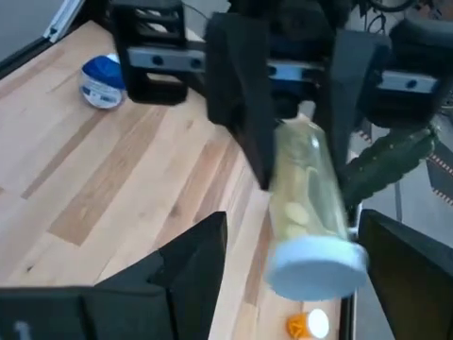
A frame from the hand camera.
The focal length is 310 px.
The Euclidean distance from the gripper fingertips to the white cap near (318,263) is 0.031 meters.
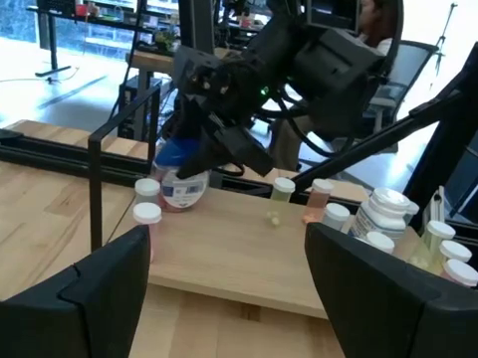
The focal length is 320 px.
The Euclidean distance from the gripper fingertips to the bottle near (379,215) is 0.316 meters.
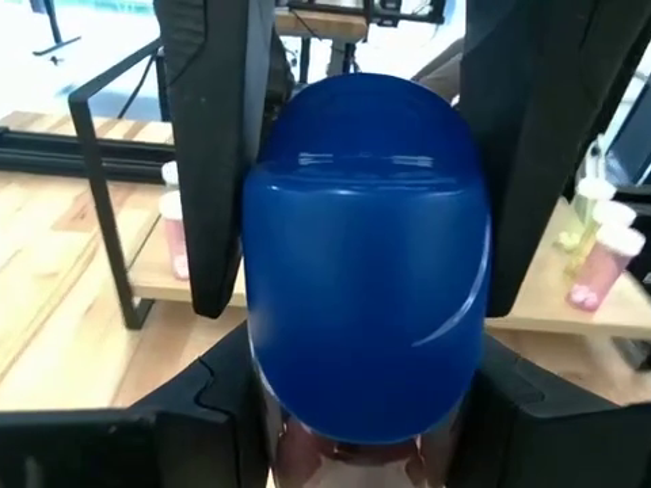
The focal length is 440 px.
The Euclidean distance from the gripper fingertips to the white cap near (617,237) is 0.279 meters.
